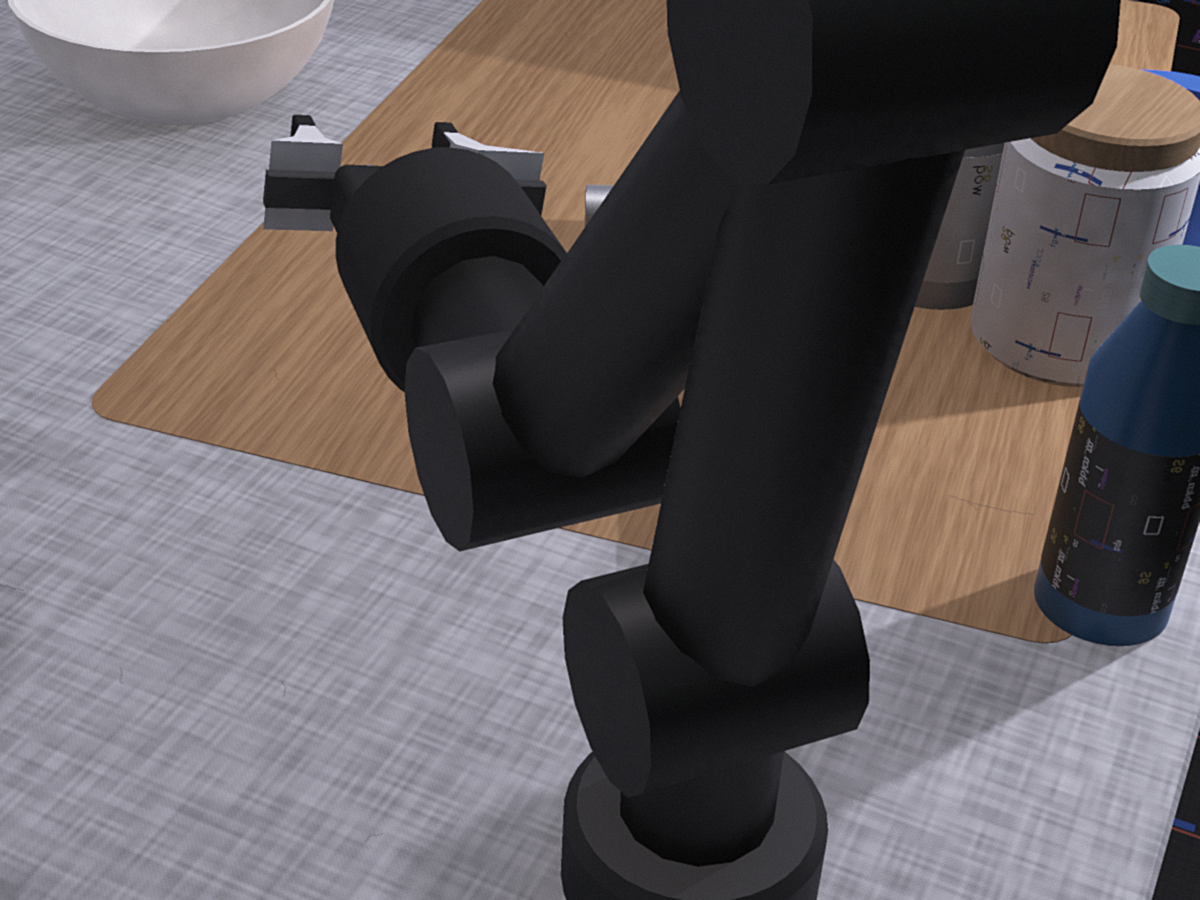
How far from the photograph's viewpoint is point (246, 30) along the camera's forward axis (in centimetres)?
103.1

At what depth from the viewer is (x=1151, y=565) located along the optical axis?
0.641 m

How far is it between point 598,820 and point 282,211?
26.9cm

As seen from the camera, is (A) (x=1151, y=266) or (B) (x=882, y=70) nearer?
(B) (x=882, y=70)

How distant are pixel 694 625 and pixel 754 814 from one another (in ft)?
0.280

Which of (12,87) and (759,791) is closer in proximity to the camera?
(759,791)

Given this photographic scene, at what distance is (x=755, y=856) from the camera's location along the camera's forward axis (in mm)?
532

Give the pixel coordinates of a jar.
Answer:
[1085, 224]

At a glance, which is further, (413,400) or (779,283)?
(413,400)

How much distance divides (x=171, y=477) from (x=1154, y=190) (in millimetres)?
417

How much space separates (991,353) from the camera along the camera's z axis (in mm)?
808

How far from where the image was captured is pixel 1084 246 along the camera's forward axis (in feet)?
2.470

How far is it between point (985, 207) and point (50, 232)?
1.465 ft

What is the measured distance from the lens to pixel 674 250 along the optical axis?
0.409 meters

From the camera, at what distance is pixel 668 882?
1.716ft

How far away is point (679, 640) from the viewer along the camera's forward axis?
0.474m

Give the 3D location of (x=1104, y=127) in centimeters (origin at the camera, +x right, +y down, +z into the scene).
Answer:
(20.7, -13.2, 73.4)

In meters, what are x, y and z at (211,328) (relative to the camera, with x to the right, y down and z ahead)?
(-0.175, -0.055, 0.809)
